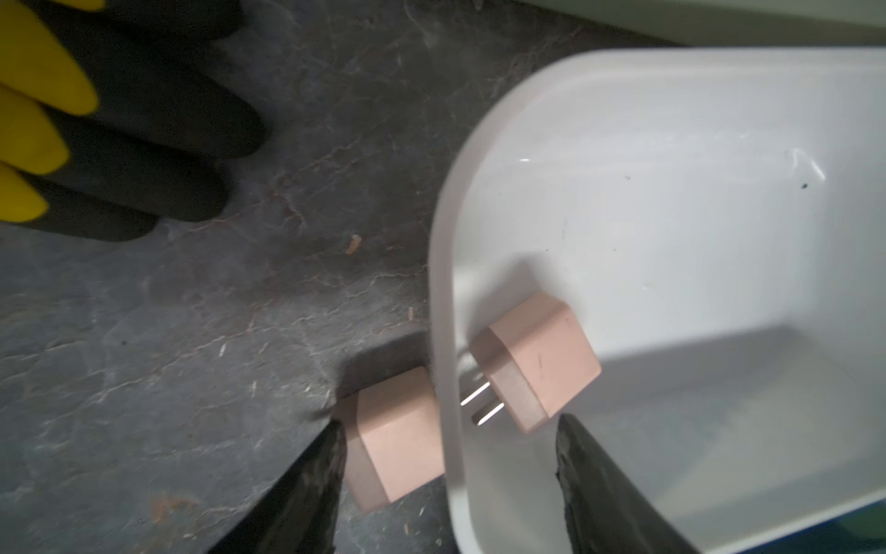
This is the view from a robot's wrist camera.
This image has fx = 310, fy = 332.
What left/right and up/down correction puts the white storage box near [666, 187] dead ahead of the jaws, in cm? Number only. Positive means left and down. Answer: [-10.8, -5.3]
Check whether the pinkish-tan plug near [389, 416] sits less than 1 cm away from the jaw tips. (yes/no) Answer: No
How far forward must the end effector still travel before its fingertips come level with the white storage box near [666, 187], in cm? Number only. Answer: 9.0
